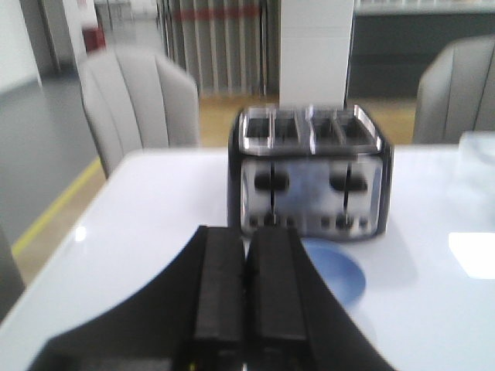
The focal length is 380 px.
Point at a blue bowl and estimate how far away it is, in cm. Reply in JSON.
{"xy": [343, 276], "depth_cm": 53.7}
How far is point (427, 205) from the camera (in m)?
0.737
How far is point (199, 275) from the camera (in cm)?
8.8
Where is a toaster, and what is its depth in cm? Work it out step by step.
Position in the image: (310, 168)
Opposite edges: (228, 171), (391, 173)
Span in pixels = √((391 − 228)² + (173 − 171)²) = 163 px
Actual span ≈ 24.7 cm
Distance from the camera = focal length × actual span / span in pixels = 380 × 24.7 / 163 = 57.6 cm
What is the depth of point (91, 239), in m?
0.669
